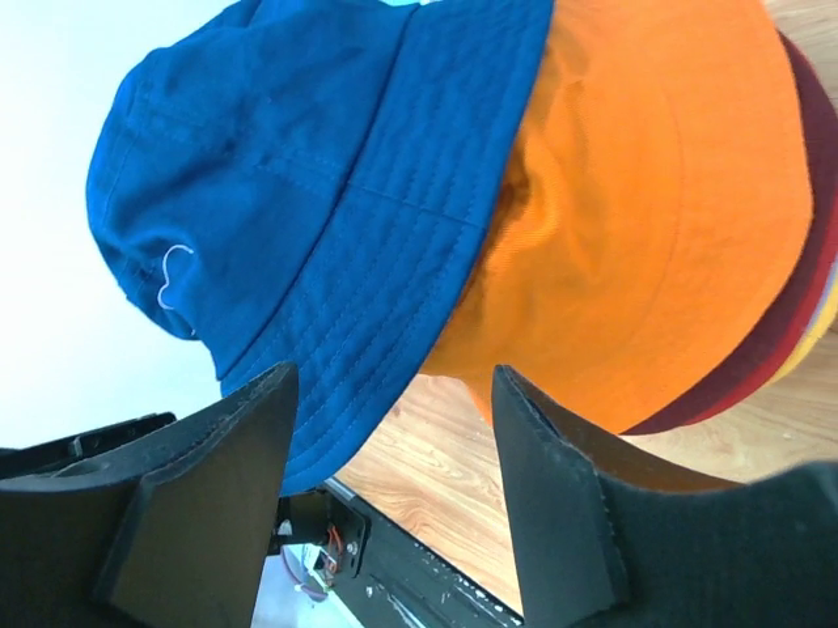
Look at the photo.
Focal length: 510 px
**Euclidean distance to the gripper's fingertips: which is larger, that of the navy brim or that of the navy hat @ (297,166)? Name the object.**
The navy hat

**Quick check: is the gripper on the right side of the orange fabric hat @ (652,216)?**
No

